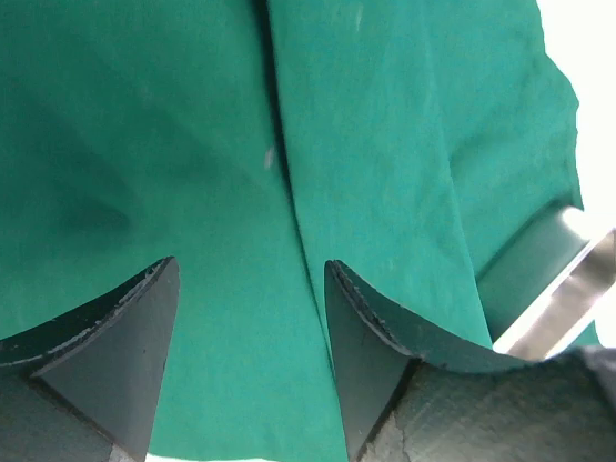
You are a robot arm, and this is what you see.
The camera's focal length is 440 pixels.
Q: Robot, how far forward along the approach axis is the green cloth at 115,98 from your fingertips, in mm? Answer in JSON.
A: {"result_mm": 27}
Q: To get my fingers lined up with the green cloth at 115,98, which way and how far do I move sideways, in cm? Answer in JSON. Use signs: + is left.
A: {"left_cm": 4.0}
